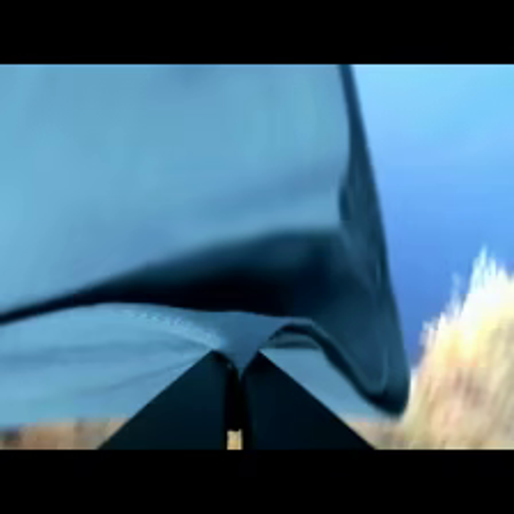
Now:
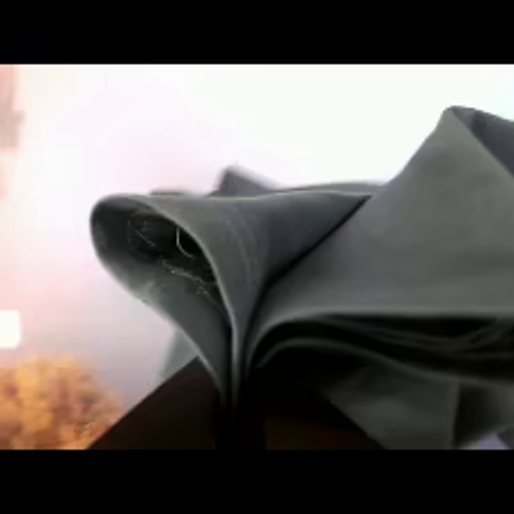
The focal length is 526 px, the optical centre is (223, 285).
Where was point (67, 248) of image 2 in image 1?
out of view
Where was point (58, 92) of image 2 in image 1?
out of view
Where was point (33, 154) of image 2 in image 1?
out of view
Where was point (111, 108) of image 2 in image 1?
out of view
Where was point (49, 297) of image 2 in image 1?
out of view
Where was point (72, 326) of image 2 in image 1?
out of view
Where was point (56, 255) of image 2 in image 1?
out of view
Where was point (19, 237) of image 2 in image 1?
out of view
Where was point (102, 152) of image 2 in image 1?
out of view
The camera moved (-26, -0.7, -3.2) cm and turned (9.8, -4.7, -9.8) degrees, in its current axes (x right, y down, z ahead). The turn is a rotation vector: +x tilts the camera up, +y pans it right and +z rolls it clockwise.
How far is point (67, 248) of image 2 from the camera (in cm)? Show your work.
Same point in image 1: out of view, so can't triangulate
Estimated depth: about 55.1 cm
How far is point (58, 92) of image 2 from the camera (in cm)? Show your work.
Same point in image 1: out of view, so can't triangulate
Estimated depth: about 55.3 cm
